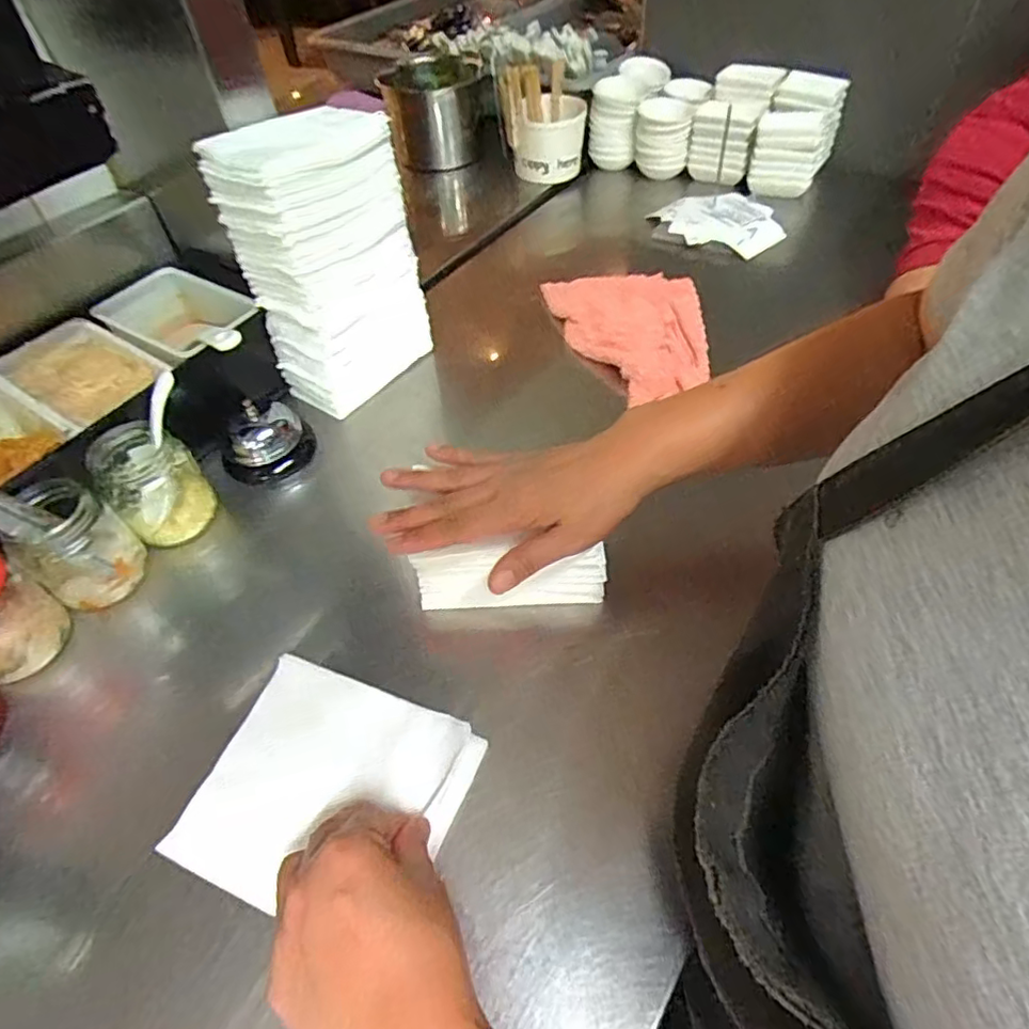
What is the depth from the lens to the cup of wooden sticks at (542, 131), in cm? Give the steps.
Opposite edges: (555, 61), (554, 186)
Real span across the line of sight ≈ 17.3 cm
Span in the image = √((555 − 554)² + (186 − 61)²) = 125 px
Focal length ≈ 640 px
Depth = focal length × real span / span in the image = 640 × 17.3 / 125 = 88.6 cm
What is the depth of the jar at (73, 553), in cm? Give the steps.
Opposite edges: (0, 491), (114, 605)
Real span across the line of sight ≈ 11.8 cm
Span in the image = √((114 − 0)² + (605 − 491)²) = 161 px
Depth = focal length × real span / span in the image = 640 × 11.8 / 161 = 46.9 cm
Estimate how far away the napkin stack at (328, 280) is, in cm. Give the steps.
Opposite edges: (277, 116), (364, 405)
Real span across the line of sight ≈ 26.6 cm
Span in the image = √((364 − 277)² + (405 − 116)²) = 302 px
Depth = focal length × real span / span in the image = 640 × 26.6 / 302 = 56.4 cm
